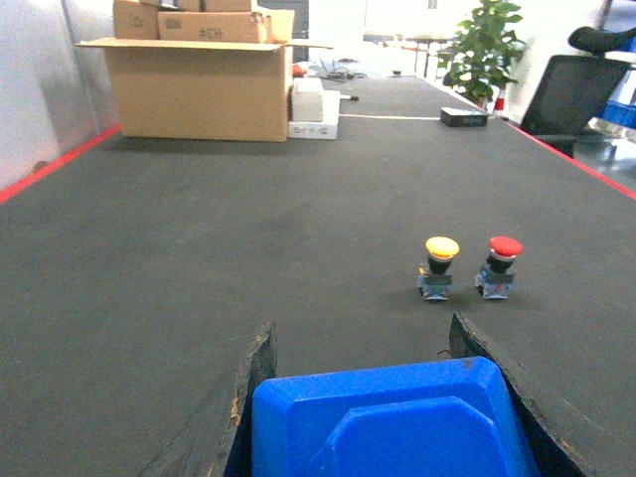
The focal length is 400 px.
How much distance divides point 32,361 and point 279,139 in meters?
0.838

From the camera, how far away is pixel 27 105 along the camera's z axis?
2.894 feet

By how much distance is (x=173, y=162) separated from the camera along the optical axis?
96.3 cm

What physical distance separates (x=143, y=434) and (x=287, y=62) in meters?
0.990

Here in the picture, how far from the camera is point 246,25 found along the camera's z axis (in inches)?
39.21

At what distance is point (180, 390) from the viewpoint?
1.306 feet

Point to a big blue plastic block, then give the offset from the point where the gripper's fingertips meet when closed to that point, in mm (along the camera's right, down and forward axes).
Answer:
(383,422), offset (0, 4, -39)

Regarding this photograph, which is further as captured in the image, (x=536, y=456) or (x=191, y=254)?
(x=191, y=254)

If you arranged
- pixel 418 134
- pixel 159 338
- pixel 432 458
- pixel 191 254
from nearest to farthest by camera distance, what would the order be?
pixel 432 458
pixel 159 338
pixel 191 254
pixel 418 134

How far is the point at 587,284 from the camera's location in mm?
571

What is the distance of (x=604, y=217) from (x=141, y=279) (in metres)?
0.837

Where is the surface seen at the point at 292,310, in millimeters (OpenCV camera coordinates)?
(-44, 77, 502)

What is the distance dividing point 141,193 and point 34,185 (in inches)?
9.19

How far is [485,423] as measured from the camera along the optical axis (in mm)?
64

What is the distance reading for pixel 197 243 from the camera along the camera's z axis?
64.1cm

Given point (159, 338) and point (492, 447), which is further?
point (159, 338)

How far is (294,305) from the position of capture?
1.674 ft

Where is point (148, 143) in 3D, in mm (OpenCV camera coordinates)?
(-482, -284, 1081)
